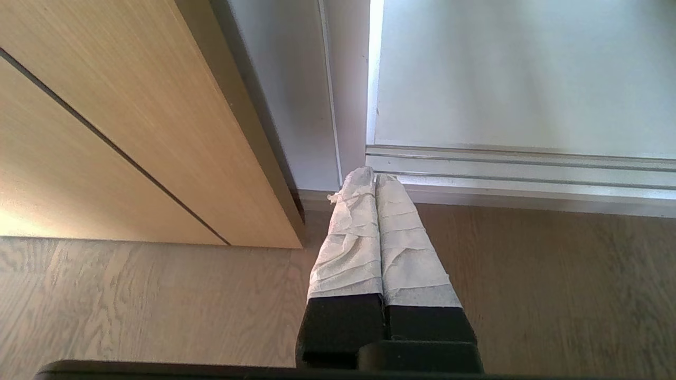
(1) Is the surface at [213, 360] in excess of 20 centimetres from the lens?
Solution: yes
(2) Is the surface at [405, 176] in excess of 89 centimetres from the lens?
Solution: no
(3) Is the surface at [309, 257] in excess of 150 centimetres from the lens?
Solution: no
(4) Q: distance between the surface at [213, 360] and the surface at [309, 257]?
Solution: The distance of the surface at [213, 360] from the surface at [309, 257] is about 9.7 inches.
